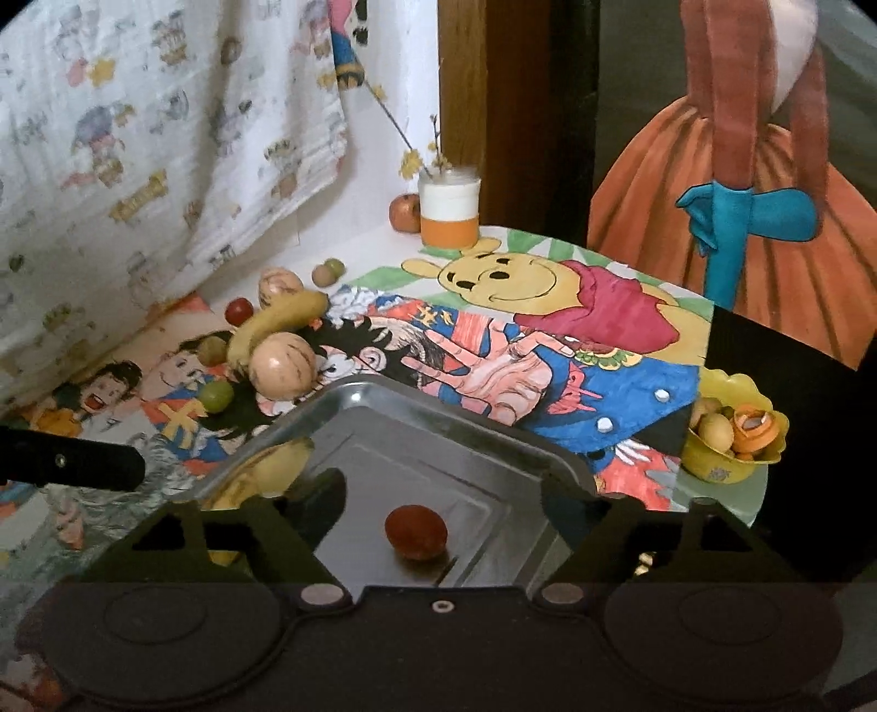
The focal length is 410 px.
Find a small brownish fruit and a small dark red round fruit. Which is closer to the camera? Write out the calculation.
Small brownish fruit: pixel (211, 350), depth ≈ 33.2 cm
Small dark red round fruit: pixel (416, 530), depth ≈ 18.9 cm
Compare the depths: 18.9 < 33.2
Answer: small dark red round fruit
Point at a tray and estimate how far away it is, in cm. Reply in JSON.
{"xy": [438, 399], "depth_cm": 28.4}
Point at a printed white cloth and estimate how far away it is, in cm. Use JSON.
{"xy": [137, 137], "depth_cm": 25.9}
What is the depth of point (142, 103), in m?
0.243
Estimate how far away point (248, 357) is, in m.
0.311
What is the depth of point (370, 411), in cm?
29.4
